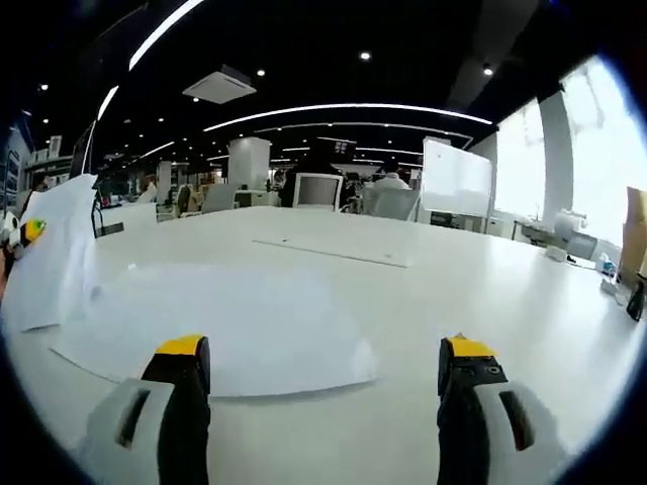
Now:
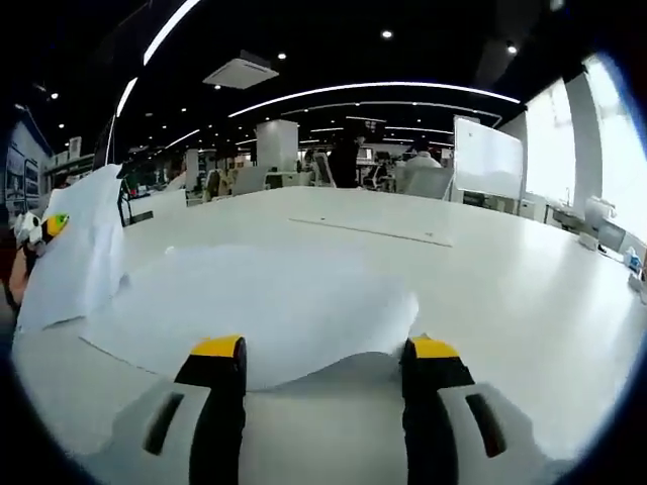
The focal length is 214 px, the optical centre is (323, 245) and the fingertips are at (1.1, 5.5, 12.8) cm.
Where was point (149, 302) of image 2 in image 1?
[119, 315]
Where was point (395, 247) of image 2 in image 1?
[354, 269]
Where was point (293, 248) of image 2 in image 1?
[255, 269]
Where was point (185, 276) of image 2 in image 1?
[153, 292]
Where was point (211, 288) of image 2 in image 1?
[177, 305]
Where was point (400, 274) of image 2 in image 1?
[359, 296]
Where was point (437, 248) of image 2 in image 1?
[396, 269]
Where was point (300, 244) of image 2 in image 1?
[262, 265]
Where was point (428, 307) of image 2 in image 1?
[385, 330]
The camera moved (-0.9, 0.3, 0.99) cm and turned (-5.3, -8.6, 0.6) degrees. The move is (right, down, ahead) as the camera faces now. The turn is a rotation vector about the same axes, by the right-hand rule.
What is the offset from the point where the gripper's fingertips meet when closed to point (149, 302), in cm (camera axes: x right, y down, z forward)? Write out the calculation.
Same point in image 1: (119, 315)
Lens distortion: too large to triangulate
Estimated depth ≈ 14.5 cm
Right of the camera ≈ -16.4 cm
Down from the camera ≈ 5.3 cm
From the fingertips = (right, down, depth) − fingertips = (-16.4, 5.3, 14.5) − (1.1, 5.5, 12.8) = (-17.5, -0.2, 1.7) cm
If I closed now, would that point be between the fingertips? no
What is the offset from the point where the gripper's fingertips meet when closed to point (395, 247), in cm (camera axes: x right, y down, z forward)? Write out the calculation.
Same point in image 1: (354, 269)
Lens distortion: small
Without the rotation = (354, 269) rotated by (5.3, 8.6, -0.6) degrees = (388, 249)
Parallax in x = 388 − 395 = -7 px, too small to triangulate
Estimated depth ≈ 28.2 cm
Right of the camera ≈ 9.9 cm
Down from the camera ≈ 0.2 cm
From the fingertips = (right, down, depth) − fingertips = (9.9, 0.2, 28.2) − (1.1, 5.5, 12.8) = (8.8, -5.3, 15.4) cm
If I closed now, would that point be between the fingertips? no
